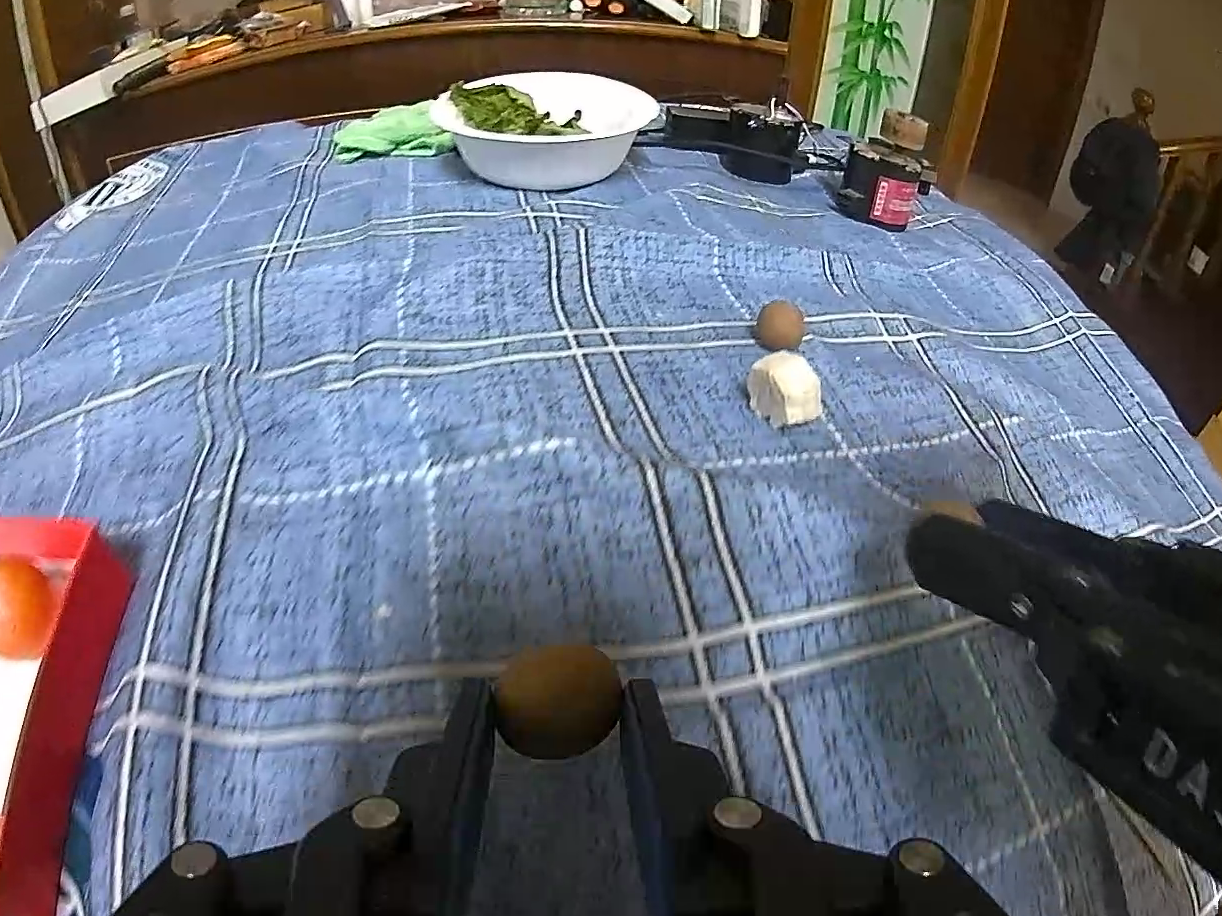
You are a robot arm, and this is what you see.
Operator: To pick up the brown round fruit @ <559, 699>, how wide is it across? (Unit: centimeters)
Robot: Around 2.4 centimeters across.
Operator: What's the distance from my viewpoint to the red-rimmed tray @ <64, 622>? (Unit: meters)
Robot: I'd say 0.127 meters.
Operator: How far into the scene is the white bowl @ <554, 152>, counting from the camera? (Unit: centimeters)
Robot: 30.7 centimeters from the camera.
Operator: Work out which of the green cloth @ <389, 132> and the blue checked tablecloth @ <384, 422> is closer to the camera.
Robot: The closer one is the blue checked tablecloth.
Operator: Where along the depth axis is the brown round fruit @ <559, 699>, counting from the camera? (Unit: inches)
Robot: Roughly 4.4 inches from the viewpoint.
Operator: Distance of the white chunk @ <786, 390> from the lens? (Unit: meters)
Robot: It's 0.195 meters away.
